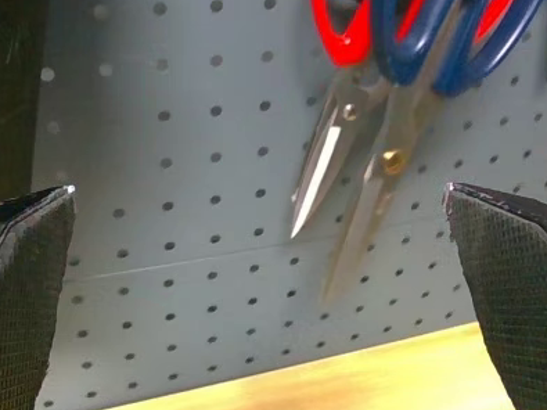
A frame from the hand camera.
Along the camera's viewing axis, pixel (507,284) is 3.6 in out.
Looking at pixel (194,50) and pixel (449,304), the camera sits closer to pixel (194,50).
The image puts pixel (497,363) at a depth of 3.8 in.
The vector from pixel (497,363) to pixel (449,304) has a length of 12.1 in.
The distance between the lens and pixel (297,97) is 10.1 in.
